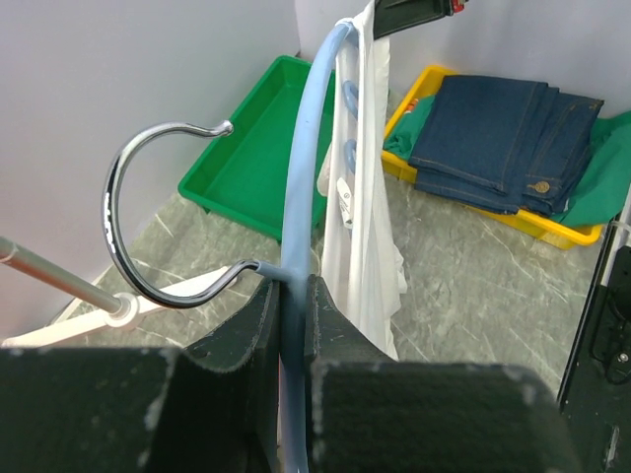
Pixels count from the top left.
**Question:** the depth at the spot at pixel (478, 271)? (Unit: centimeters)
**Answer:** 61.8

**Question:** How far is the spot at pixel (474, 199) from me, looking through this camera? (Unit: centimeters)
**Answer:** 59.0

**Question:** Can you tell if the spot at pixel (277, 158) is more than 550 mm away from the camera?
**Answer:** Yes.

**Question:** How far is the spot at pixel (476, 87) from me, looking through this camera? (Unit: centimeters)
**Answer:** 69.0

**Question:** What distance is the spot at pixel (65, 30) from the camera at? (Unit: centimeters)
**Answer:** 45.5

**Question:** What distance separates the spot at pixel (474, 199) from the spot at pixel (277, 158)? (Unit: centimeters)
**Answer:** 36.4

